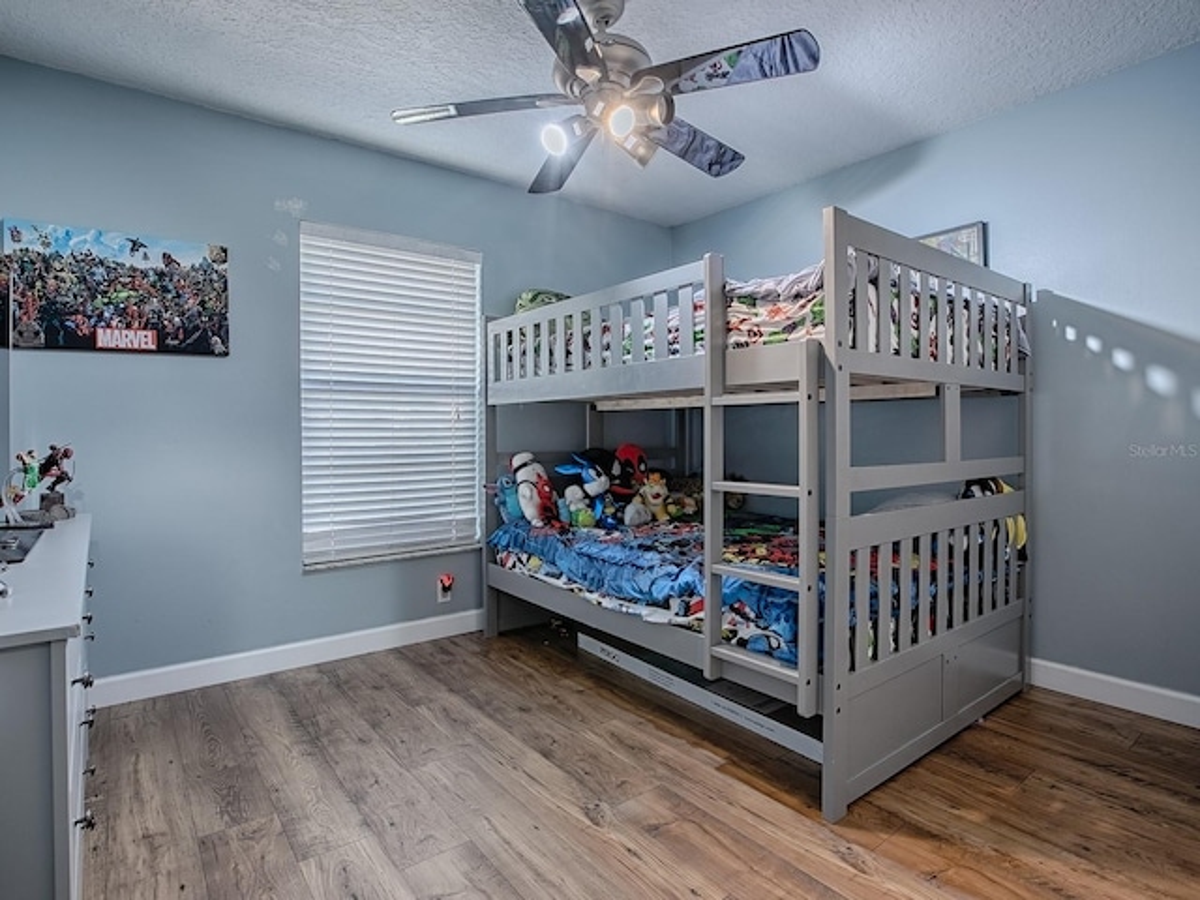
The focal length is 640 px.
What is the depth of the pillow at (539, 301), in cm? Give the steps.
Edges: (514, 311), (569, 296)
Physical size ~ 31.1 cm
Size in the image = sqrt((569 - 514)**2 + (311 - 296)**2) = 57 px
Distance = focal length * physical size / size in the image = 640 * 31.1 / 57 = 349.2 cm
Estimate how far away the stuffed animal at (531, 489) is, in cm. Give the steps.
Edges: (524, 451), (543, 527)
Physical size ~ 40.3 cm
Size in the image = sqrt((543 - 524)**2 + (527 - 451)**2) = 78 px
Distance = focal length * physical size / size in the image = 640 * 40.3 / 78 = 330.7 cm
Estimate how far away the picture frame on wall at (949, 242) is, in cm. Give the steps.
Edges: (917, 238), (988, 236)
Physical size ~ 31.7 cm
Size in the image = sqrt((988 - 917)**2 + (238 - 236)**2) = 71 px
Distance = focal length * physical size / size in the image = 640 * 31.7 / 71 = 285.7 cm
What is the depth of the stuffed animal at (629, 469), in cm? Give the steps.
Edges: (628, 442), (625, 502)
Physical size ~ 33.4 cm
Size in the image = sqrt((628 - 625)**2 + (502 - 442)**2) = 60 px
Distance = focal length * physical size / size in the image = 640 * 33.4 / 60 = 356.3 cm
